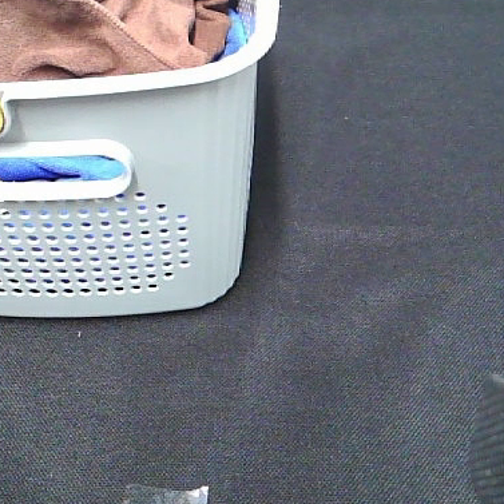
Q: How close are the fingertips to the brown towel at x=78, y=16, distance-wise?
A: 0.390 metres
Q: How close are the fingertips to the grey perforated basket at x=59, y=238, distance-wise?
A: 0.254 metres
